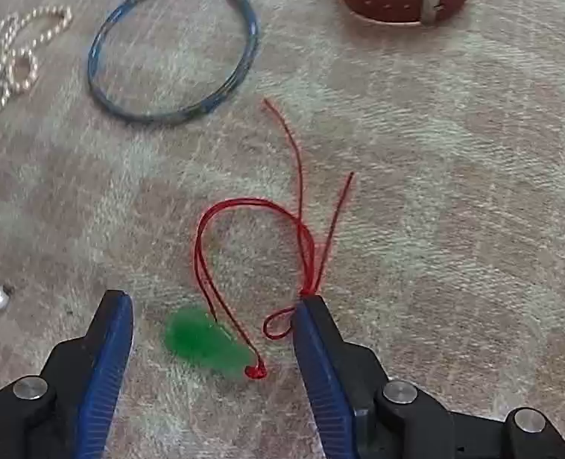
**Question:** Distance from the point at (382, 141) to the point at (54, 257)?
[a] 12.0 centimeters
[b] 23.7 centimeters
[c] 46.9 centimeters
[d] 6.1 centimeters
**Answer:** a

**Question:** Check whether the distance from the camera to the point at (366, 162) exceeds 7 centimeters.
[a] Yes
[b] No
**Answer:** a

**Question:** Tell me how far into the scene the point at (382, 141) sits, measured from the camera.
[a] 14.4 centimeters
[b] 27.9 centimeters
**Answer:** a

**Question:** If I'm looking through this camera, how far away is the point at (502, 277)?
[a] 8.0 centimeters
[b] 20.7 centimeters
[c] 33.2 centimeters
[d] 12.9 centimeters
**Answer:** d

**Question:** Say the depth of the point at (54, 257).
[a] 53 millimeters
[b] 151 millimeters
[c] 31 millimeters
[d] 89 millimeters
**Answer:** b

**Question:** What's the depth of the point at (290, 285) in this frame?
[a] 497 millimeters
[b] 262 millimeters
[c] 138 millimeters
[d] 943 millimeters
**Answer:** c

